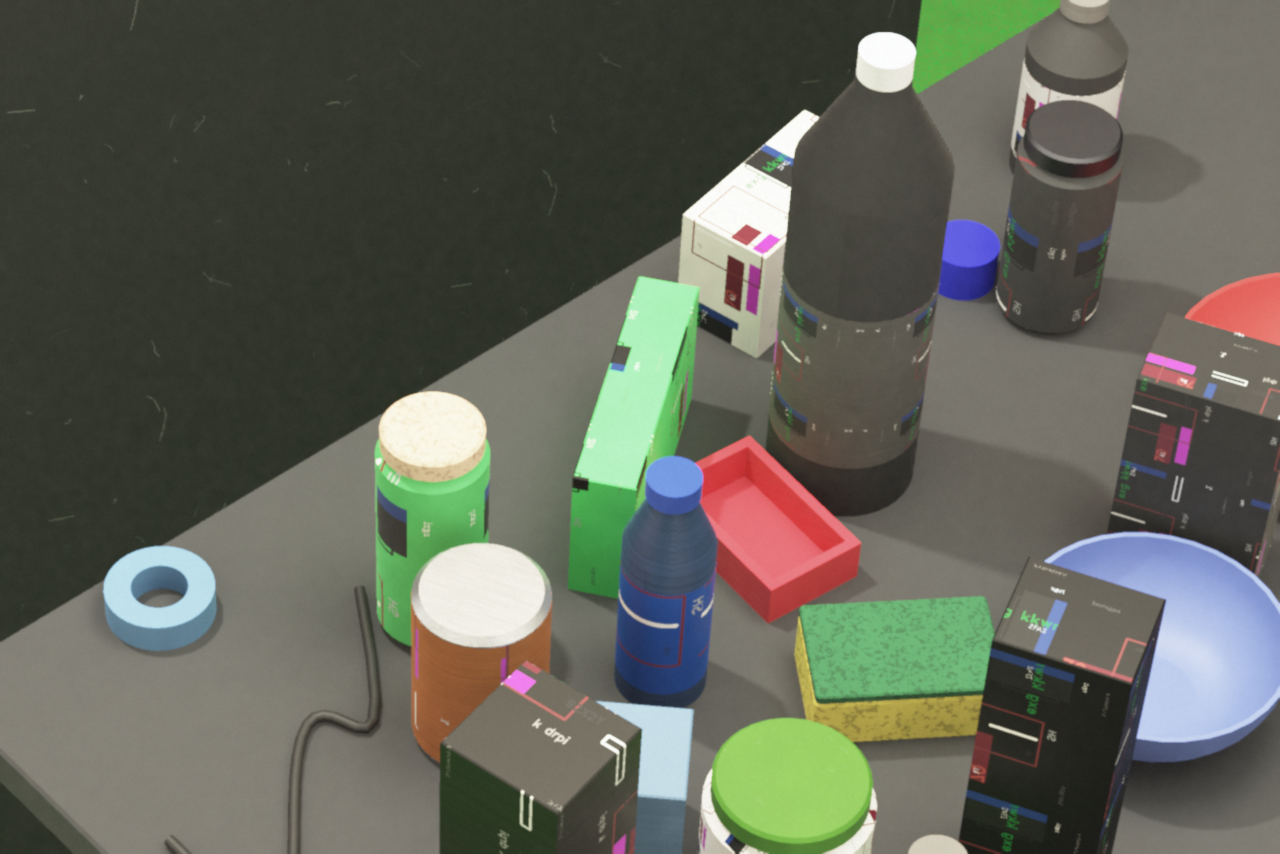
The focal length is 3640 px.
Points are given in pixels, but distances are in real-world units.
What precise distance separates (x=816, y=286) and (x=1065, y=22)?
0.347m

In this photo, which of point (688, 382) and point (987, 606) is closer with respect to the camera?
point (987, 606)

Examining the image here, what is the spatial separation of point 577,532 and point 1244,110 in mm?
623

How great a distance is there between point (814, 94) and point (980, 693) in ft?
3.324

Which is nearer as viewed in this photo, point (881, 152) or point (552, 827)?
point (552, 827)

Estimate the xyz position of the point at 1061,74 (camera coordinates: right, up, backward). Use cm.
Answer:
(26.1, 21.8, -225.3)

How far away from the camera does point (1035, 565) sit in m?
1.800

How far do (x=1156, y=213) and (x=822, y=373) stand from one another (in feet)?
1.221

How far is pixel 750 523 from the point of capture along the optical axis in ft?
6.899

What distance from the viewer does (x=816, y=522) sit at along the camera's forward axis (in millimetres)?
2081

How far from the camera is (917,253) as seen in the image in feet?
6.492

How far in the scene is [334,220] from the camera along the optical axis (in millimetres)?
2546

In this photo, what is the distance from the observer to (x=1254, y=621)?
6.640 feet

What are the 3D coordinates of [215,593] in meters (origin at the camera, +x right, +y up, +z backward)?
(-0.237, -0.093, -2.035)

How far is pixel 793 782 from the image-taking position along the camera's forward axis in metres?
1.838

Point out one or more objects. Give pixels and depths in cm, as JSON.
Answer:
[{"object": "jar", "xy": [1060, 216], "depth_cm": 215.7}]

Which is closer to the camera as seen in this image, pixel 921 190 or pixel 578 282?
pixel 921 190

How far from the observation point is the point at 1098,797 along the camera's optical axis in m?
1.811
